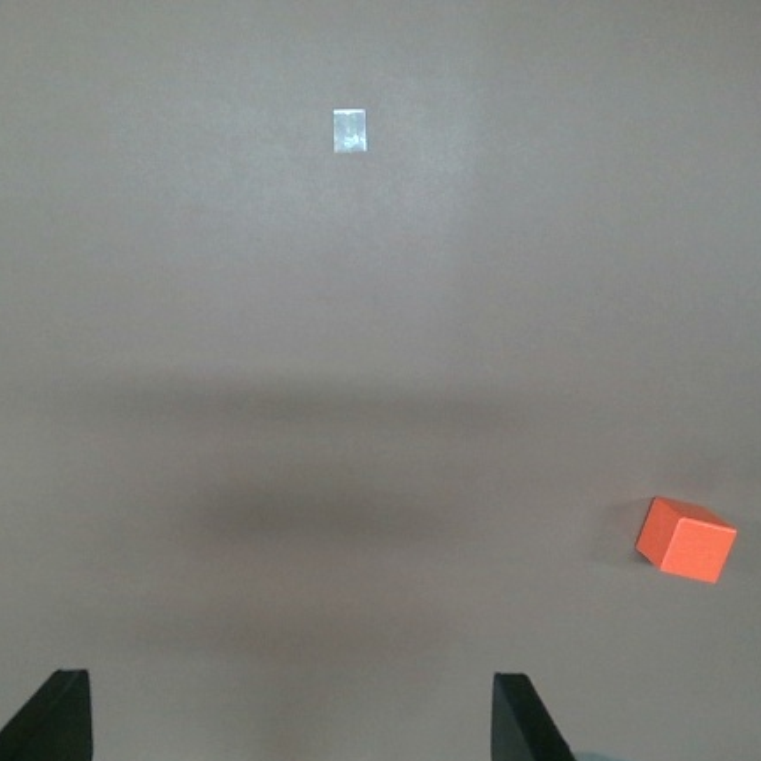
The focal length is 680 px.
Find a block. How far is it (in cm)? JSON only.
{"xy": [686, 540], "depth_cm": 54.2}
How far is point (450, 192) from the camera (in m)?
0.52
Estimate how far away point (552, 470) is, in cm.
57.7
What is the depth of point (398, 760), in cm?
65.0
